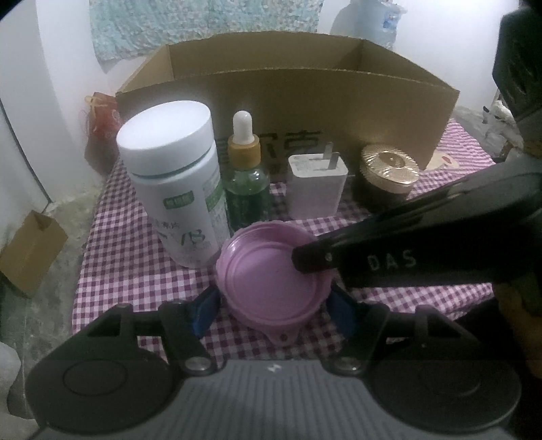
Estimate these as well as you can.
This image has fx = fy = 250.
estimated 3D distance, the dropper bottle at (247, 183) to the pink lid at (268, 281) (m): 0.07
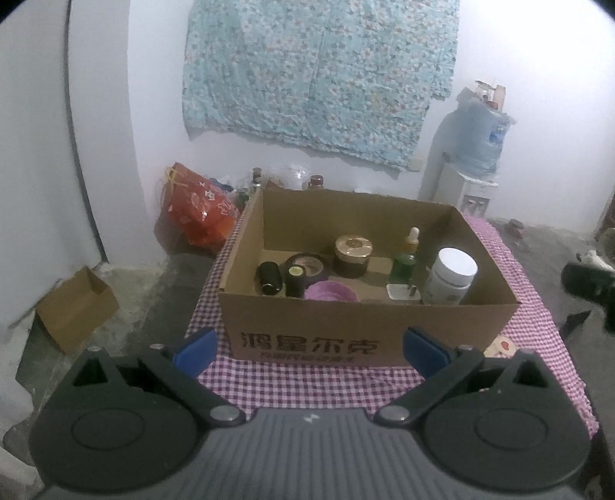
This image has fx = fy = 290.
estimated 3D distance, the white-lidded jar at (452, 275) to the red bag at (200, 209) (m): 0.91
